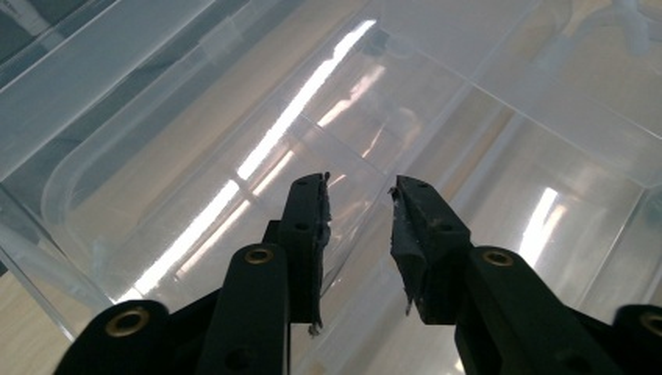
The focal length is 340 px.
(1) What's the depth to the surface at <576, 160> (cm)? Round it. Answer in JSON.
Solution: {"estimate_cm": 28}
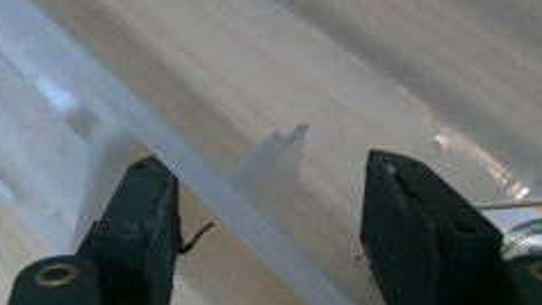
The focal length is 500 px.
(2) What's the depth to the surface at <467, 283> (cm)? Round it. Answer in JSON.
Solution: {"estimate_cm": 8}
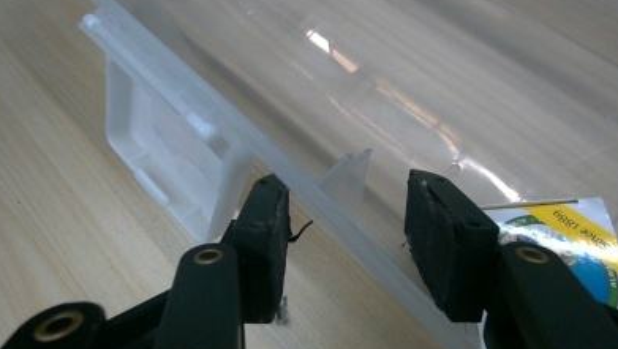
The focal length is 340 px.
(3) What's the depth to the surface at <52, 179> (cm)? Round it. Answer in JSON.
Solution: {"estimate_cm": 20}
